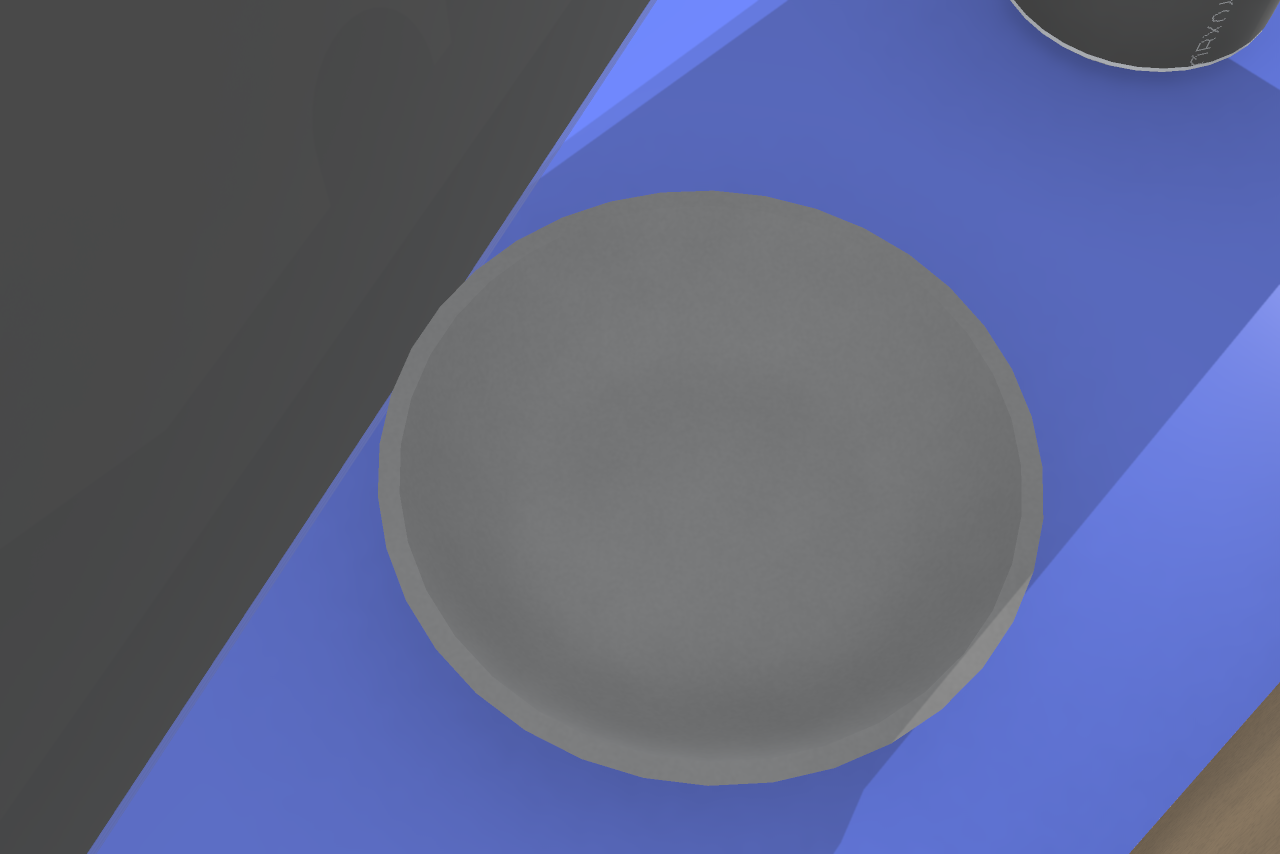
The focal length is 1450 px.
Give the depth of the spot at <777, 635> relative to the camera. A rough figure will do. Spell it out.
Twenty-one centimetres
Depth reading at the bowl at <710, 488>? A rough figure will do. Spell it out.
Twenty-two centimetres
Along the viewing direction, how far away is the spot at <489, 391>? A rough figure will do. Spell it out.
Twenty-two centimetres
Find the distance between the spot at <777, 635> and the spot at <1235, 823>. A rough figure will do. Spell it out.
Eight centimetres
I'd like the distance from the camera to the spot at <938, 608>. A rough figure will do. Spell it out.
Twenty centimetres
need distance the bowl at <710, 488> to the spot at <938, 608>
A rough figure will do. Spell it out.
Four centimetres
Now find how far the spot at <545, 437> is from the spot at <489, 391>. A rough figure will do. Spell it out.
One centimetre
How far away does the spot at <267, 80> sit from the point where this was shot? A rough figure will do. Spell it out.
Fifty-one centimetres
